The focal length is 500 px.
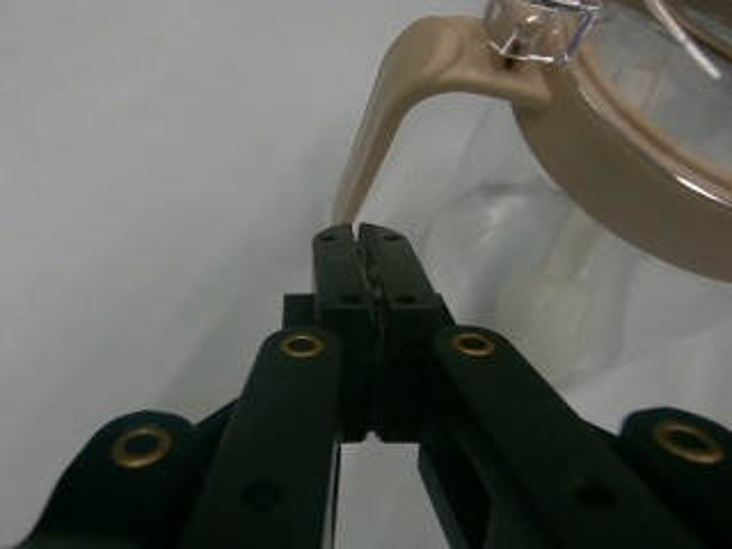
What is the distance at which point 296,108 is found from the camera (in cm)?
19.9

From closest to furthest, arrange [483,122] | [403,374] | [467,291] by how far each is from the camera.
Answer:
[403,374] → [467,291] → [483,122]

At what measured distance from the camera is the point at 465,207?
0.193 metres

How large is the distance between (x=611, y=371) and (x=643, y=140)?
0.335ft

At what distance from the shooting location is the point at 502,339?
0.261 ft

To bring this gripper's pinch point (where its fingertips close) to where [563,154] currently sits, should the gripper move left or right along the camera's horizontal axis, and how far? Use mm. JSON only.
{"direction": "right", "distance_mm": 35}

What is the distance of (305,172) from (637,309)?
0.425 ft

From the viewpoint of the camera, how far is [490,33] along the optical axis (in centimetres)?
8.8

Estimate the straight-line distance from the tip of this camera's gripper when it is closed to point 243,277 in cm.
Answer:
6.4

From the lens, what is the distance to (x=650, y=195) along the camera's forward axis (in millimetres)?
102

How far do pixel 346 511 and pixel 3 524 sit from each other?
0.089 m

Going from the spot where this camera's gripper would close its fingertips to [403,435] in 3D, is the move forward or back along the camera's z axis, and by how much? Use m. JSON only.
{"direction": "back", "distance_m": 0.026}

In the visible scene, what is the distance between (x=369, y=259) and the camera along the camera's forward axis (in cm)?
10.7

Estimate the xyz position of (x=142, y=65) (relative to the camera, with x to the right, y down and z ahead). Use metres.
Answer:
(-0.091, -0.086, 0.195)

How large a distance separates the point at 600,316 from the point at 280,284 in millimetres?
112

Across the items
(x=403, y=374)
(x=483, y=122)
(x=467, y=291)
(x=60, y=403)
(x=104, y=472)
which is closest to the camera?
(x=104, y=472)

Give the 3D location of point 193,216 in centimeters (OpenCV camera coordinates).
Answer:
(-6.0, -2.0, 16.8)

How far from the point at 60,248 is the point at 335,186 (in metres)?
0.097

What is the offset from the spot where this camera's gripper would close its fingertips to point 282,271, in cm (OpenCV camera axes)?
(-2.8, -0.3, 5.4)

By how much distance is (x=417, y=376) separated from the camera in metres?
0.084

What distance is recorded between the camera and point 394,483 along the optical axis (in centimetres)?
14.2

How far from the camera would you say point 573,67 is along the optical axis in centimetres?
8.6

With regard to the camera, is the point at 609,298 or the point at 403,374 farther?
the point at 609,298

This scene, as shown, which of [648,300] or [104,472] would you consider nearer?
[104,472]

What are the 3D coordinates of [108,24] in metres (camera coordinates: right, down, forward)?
(-0.110, -0.107, 0.202)

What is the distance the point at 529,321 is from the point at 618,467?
123 mm

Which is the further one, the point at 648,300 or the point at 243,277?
the point at 648,300
